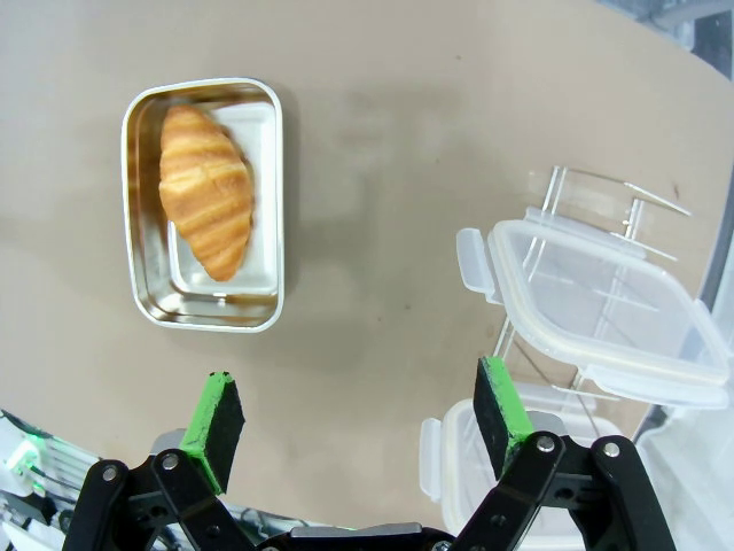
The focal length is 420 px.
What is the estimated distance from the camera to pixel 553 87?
0.990 ft

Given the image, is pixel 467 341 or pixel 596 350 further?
pixel 467 341

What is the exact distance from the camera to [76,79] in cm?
30.4

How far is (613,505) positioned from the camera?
7.4cm

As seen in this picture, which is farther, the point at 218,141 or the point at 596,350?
the point at 218,141

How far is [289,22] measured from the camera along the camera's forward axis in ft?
0.964

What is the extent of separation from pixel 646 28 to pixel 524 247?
25.5 centimetres

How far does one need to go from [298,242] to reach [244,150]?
0.294 ft

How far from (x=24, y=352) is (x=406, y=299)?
0.467 m

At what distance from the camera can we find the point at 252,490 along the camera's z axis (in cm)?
41.0

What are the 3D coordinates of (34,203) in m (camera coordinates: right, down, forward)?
(-0.361, -0.085, 0.337)

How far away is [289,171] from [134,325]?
8.55 inches

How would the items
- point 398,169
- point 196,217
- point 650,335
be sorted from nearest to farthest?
point 196,217 < point 398,169 < point 650,335

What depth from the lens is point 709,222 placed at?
12.75 inches

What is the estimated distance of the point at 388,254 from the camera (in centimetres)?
34.1

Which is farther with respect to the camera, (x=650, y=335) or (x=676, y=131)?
(x=650, y=335)

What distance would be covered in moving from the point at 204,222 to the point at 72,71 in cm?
24.2

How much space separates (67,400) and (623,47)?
705 mm

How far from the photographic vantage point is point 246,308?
354 mm

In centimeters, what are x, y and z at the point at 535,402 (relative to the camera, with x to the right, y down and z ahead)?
(15.5, 11.3, 36.5)

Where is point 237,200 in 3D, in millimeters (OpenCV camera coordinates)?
(-102, -63, 303)

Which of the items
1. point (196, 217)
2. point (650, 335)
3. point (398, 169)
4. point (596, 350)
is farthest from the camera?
point (650, 335)

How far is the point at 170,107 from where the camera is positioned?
0.307 meters
